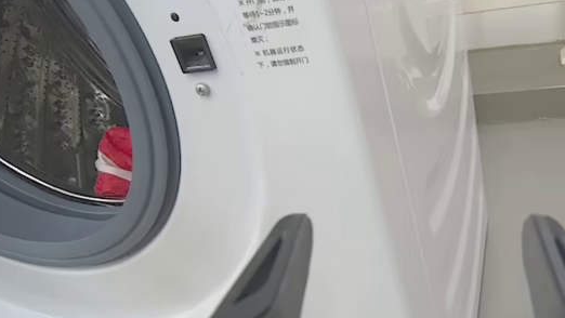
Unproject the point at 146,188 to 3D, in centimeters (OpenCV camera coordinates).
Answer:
(-9.3, 2.1, 40.3)

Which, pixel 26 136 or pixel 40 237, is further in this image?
pixel 26 136

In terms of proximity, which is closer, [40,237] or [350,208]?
[350,208]

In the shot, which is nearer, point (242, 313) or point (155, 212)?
point (242, 313)

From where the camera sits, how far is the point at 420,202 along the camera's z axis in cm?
39.3

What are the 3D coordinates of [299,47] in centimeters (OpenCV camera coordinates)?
(0.9, -5.8, 27.7)

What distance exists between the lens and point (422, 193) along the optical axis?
0.401 metres

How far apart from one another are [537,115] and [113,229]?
82.9cm

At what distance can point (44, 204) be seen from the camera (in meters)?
0.556

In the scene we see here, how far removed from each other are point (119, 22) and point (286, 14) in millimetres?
115

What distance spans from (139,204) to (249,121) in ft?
0.421

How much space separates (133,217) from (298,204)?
0.488ft

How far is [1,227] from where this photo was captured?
514 mm

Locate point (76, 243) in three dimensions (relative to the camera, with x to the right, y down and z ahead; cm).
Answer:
(-16.4, 6.9, 47.5)

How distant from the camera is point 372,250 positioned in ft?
1.103

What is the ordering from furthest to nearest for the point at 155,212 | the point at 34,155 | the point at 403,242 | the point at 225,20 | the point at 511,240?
the point at 511,240, the point at 34,155, the point at 155,212, the point at 403,242, the point at 225,20

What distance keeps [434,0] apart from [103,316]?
41.6 cm

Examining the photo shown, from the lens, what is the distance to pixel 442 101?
478 millimetres

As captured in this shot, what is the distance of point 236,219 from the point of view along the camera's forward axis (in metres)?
0.389

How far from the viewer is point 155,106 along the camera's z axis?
35.8 centimetres

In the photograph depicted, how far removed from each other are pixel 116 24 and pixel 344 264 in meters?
0.204

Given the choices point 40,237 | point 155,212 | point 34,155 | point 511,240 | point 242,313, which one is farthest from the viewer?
point 511,240

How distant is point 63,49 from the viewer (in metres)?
0.710
